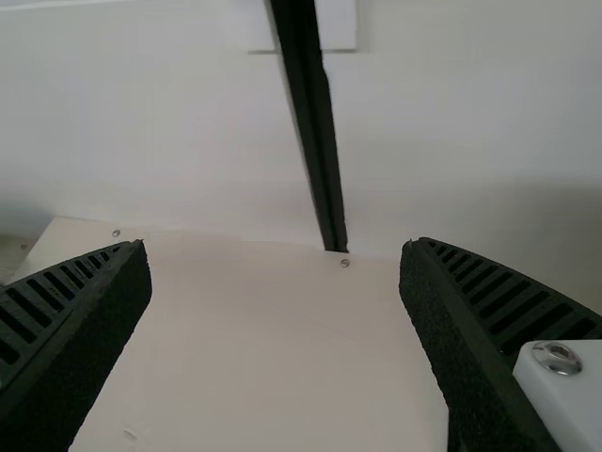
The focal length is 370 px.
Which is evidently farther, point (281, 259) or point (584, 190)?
point (281, 259)

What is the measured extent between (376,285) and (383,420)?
0.181m

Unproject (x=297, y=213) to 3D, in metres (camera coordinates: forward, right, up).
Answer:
(0.530, -0.006, 0.017)

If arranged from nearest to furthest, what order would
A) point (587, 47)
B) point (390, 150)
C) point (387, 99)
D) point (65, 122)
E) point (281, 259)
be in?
point (587, 47) < point (387, 99) < point (390, 150) < point (65, 122) < point (281, 259)

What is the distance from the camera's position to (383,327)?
51.9 centimetres

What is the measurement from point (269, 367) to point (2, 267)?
26.44 inches

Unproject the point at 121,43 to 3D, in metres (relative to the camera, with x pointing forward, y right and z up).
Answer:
(0.347, -0.171, 0.172)

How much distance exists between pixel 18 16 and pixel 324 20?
0.985 feet

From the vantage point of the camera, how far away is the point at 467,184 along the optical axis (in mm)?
400

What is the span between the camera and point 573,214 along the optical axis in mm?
401

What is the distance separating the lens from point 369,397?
0.472 m

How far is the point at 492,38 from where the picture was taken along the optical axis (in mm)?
265

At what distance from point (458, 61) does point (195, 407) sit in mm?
509

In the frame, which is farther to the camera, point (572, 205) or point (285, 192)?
point (285, 192)

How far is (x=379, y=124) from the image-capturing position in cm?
35.7

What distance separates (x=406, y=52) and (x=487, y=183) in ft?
0.593

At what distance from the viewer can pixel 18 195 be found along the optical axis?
28.15 inches

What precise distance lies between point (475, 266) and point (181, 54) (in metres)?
0.339

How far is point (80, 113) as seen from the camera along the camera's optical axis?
0.452 metres

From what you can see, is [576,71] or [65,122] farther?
[65,122]

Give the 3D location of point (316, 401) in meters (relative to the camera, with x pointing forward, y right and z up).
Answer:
(0.480, 0.019, -0.230)

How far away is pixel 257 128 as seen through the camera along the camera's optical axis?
40.3 centimetres

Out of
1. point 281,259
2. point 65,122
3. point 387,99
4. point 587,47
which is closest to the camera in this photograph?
point 587,47
